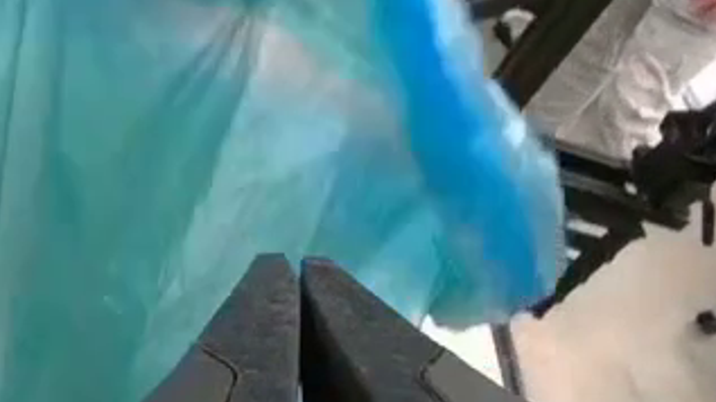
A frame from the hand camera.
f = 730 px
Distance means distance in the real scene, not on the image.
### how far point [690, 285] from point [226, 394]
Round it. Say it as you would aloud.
Two hundred forty-seven centimetres

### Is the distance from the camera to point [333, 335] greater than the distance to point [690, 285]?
No

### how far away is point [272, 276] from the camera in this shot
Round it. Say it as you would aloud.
Ten centimetres

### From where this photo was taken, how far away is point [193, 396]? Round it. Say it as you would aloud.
Six centimetres

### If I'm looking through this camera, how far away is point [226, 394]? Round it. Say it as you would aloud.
Six centimetres

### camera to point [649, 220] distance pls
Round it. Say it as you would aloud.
Eighty-six centimetres

